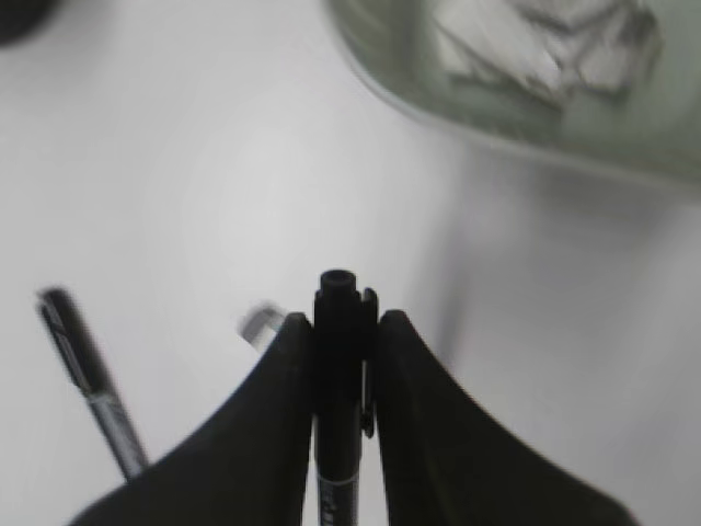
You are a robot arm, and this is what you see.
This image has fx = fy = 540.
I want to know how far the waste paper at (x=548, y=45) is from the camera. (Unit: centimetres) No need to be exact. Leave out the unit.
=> 16
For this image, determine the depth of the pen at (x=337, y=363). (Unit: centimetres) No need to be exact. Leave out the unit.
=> 11
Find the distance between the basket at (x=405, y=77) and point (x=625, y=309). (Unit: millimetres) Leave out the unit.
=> 124
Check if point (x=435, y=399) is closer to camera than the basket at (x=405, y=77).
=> Yep.
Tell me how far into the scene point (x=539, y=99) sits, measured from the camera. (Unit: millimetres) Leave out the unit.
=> 194
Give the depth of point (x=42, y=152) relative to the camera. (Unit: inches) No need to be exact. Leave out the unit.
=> 9
